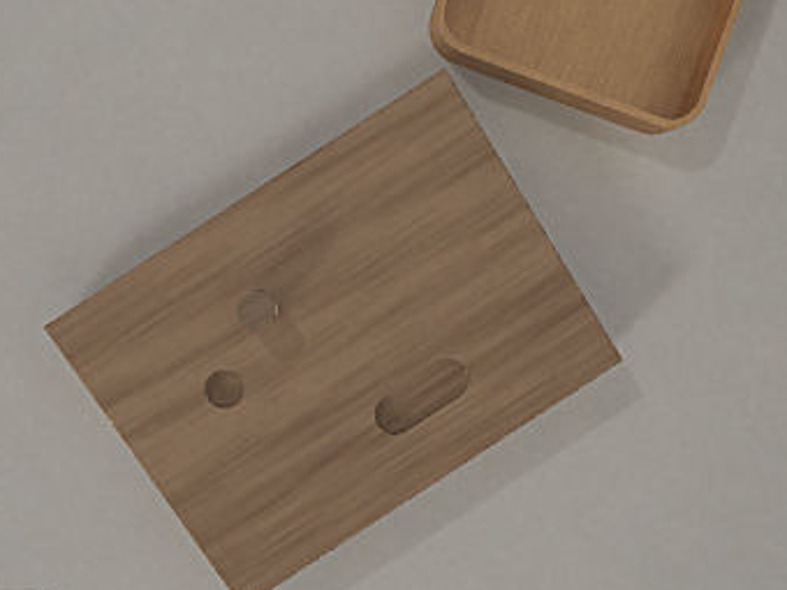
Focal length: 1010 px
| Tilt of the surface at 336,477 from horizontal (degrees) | 0 |
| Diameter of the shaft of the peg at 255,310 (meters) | 0.009 |
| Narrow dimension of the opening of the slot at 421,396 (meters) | 0.011 |
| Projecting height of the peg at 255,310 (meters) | 0.012 |
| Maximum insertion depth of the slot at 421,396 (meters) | 0.003 |
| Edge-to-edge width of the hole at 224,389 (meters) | 0.010 |
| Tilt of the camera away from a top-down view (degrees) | 5 |
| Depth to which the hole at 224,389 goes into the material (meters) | 0.003 |
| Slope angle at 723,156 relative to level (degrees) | 0 |
